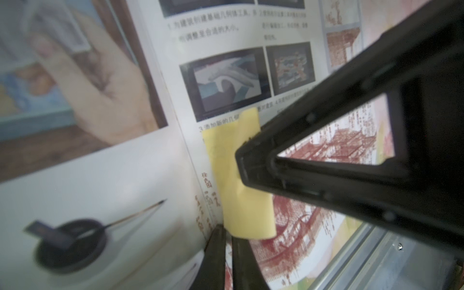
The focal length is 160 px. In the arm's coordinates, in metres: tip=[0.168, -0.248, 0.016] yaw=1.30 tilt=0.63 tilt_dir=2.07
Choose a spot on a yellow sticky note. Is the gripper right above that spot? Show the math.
Yellow sticky note: pixel (241, 195)
Going straight down, the gripper lands at: (229, 233)
Offset right in the image ≈ 0.004 m
Offset up in the image ≈ 0.022 m
Image right, in the arm's axes = (cos(yaw), sin(yaw)) = (cos(1.30), sin(1.30)) = (0.267, 0.964)
Image up, in the arm's axes = (-sin(yaw), cos(yaw)) = (-0.964, 0.267)
Move = offset right × image right + offset up × image up = 0.004 × (0.267, 0.964) + 0.022 × (-0.964, 0.267) = (-0.020, 0.010) m
Target = tip + move = (0.168, -0.248) + (-0.020, 0.010) = (0.148, -0.238) m
Distance to move = √((-0.020)² + 0.010²) = 0.022 m
Lined up (within 0.02 m)? 0.022 ≥ 0.02, so no
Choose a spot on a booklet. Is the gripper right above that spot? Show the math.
Booklet: pixel (100, 191)
Going straight down, the gripper lands at: (229, 233)
Offset right in the image ≈ -0.059 m
Offset up in the image ≈ 0.034 m
Image right, in the arm's axes = (cos(yaw), sin(yaw)) = (cos(1.30), sin(1.30)) = (0.267, 0.964)
Image up, in the arm's axes = (-sin(yaw), cos(yaw)) = (-0.964, 0.267)
Move = offset right × image right + offset up × image up = -0.059 × (0.267, 0.964) + 0.034 × (-0.964, 0.267) = (-0.049, -0.048) m
Target = tip + move = (0.168, -0.248) + (-0.049, -0.048) = (0.119, -0.296) m
Distance to move = √((-0.049)² + (-0.048)²) = 0.069 m
Lined up (within 0.02 m)? 0.069 ≥ 0.02, so no
